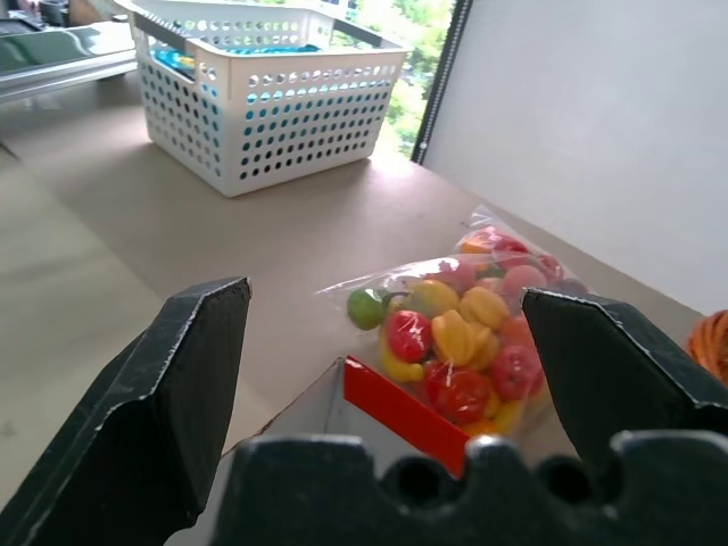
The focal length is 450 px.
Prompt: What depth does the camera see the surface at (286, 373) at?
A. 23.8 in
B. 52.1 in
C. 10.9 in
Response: C

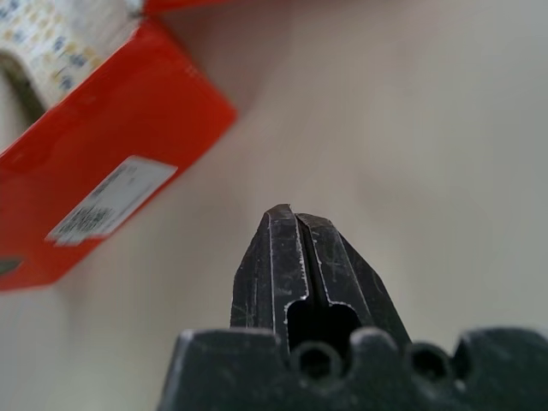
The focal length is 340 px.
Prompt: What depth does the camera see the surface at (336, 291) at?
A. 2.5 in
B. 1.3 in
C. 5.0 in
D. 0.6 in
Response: A

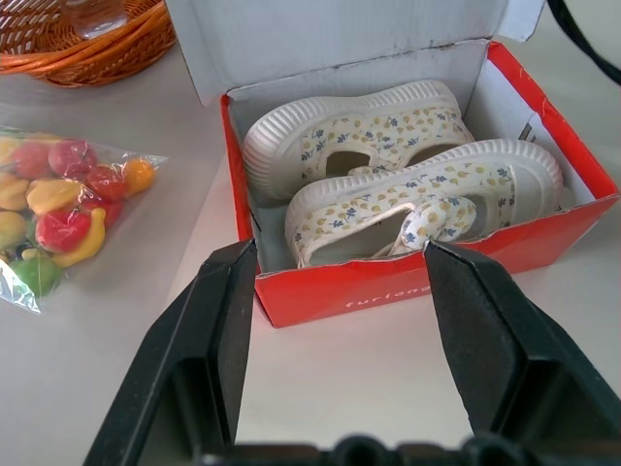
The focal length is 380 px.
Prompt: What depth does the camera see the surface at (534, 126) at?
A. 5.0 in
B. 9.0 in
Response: B

